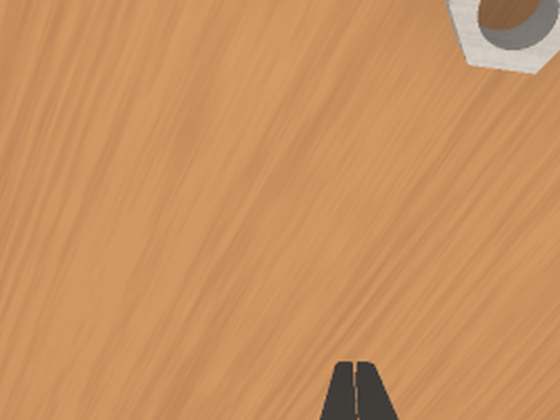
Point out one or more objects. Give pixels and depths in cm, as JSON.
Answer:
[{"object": "nut", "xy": [540, 26], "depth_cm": 11.5}]

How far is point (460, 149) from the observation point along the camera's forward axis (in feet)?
0.44

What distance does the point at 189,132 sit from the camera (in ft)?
0.45

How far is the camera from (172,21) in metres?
0.12

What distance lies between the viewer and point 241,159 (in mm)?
138

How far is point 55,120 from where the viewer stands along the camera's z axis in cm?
13.6
